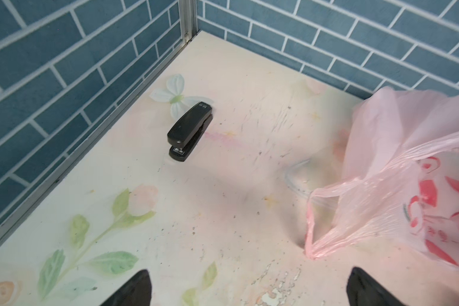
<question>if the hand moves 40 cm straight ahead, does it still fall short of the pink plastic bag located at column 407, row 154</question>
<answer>no</answer>
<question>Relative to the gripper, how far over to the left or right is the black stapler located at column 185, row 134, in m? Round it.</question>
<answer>Close to 0.09 m to the left.</answer>
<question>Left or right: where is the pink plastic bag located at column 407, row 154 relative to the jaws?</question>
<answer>From what I can see, right.</answer>
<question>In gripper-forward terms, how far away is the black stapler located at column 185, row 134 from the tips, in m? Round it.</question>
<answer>0.23 m from the fingertips.</answer>
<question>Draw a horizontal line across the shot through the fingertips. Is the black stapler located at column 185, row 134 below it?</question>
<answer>No.</answer>
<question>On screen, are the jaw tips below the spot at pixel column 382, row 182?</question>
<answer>Yes.</answer>
